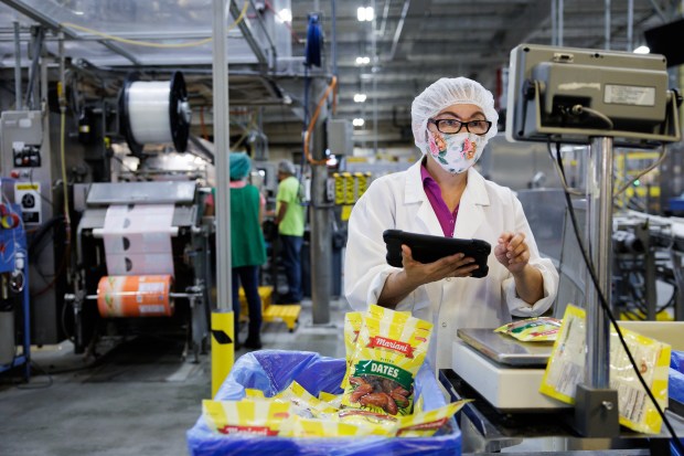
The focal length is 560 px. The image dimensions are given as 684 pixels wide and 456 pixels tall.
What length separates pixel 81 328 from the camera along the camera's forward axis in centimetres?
433

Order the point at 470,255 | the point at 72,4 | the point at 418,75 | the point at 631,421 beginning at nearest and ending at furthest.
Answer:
the point at 631,421
the point at 470,255
the point at 72,4
the point at 418,75

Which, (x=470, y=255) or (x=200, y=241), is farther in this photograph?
(x=200, y=241)

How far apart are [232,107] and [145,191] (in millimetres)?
3417

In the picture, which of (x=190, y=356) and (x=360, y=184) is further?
(x=360, y=184)

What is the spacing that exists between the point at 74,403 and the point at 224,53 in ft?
8.21

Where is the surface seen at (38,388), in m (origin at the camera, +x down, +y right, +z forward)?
(1.12, -2.14, 3.94)

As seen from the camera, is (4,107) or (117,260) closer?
(117,260)

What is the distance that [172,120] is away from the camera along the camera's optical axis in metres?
4.46

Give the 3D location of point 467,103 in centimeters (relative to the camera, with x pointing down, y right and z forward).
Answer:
(-37, 37, 167)

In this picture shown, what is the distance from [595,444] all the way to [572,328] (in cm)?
19

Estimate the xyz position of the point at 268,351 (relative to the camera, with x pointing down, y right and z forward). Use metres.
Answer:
(0.30, -0.18, 1.38)

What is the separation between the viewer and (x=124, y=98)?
4.38 metres

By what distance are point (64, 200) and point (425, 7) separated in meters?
5.16

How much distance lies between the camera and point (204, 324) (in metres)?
4.57

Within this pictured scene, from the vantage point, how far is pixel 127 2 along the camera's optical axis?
4004 millimetres

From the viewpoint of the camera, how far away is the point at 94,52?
5.16 m

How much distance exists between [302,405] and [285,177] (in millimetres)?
5354

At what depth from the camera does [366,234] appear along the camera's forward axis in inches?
64.9

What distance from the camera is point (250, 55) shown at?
16.9 feet

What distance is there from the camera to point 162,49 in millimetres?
5078

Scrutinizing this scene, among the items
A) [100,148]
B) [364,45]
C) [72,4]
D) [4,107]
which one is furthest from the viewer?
[364,45]

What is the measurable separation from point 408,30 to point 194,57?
411 centimetres
